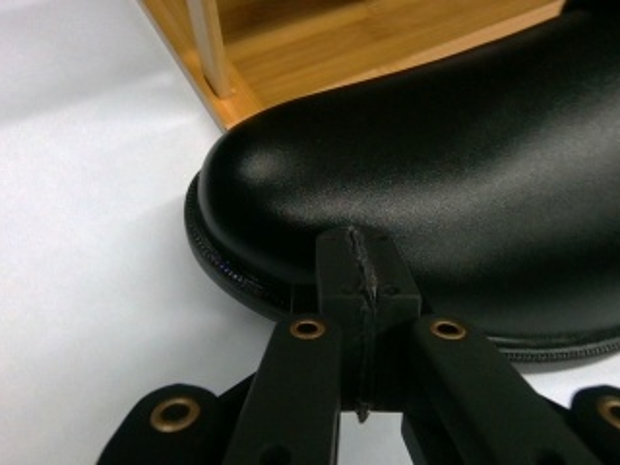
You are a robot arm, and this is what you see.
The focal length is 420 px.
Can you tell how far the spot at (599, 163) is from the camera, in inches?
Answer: Around 4.1 inches.
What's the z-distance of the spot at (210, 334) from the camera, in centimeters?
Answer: Around 15.0 centimeters.
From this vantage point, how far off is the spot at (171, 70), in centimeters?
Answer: Around 21.2 centimeters.
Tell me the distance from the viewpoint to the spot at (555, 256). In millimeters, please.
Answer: Around 102 millimeters.
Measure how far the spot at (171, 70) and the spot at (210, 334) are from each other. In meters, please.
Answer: Around 0.138 meters.
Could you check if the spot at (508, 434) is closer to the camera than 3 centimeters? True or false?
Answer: False.
